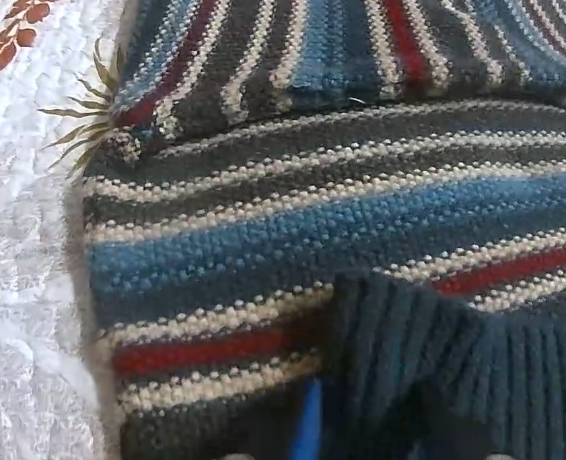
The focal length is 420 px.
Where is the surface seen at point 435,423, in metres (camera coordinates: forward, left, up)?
(0.086, -0.035, -0.046)

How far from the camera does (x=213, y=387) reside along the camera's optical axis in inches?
4.72

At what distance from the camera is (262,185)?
156 millimetres

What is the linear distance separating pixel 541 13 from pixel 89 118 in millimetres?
291

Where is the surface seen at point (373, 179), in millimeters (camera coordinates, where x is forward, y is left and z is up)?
(159, -35, 20)

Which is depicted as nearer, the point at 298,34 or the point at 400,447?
the point at 400,447

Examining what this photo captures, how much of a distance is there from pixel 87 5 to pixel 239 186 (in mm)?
214

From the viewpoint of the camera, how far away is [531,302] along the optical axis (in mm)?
137

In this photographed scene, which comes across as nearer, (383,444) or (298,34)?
(383,444)

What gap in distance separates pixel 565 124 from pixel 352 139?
12.5 cm

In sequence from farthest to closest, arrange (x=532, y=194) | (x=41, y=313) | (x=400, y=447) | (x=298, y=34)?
(x=298, y=34), (x=532, y=194), (x=41, y=313), (x=400, y=447)

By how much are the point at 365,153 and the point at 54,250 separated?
135 mm

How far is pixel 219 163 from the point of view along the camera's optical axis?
16.2 cm

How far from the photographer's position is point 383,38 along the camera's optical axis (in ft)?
0.624

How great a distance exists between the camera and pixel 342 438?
0.113 metres

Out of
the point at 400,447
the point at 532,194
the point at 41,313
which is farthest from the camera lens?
the point at 532,194

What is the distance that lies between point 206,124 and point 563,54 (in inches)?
8.42

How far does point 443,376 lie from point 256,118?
12.4cm

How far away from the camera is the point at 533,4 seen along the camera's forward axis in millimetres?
227

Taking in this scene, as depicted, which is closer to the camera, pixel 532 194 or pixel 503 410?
pixel 503 410

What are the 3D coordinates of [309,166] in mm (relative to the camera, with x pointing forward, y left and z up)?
(162, -10, 25)

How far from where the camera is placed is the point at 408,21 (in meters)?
0.199

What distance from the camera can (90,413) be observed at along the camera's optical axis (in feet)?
0.409
